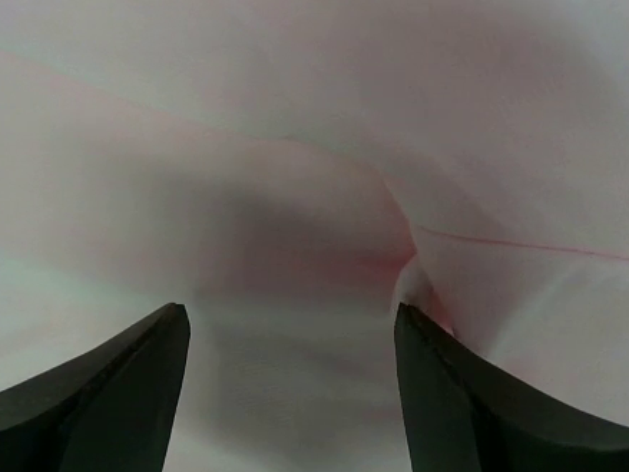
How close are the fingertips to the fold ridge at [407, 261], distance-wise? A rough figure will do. About 3 cm.
